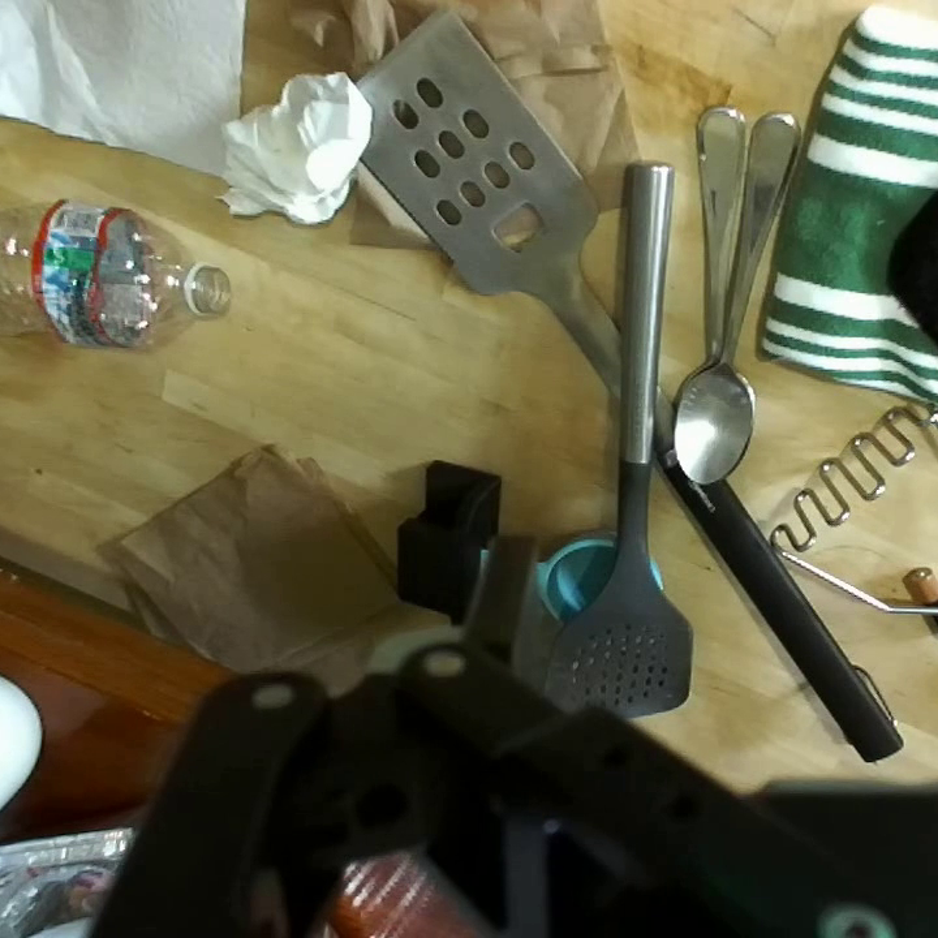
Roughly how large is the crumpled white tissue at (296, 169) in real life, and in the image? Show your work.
Real size ≈ 7.2 cm
Edge pixels: (295, 223), (298, 76)
Size in pixels = √((298 − 295)² + (223 − 76)²) = 147 px
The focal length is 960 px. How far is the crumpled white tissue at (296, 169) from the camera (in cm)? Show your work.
Distance from the camera = focal length × real size / size in pixels = 960 × 7.2 / 147 = 47.0 cm
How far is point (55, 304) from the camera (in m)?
0.522
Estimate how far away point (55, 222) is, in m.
0.517
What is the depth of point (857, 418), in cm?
52.2
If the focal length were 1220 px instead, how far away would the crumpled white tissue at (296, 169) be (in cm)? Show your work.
Distance from the camera = focal length × real size / size in pixels = 1220 × 7.2 / 147 = 59.8 cm
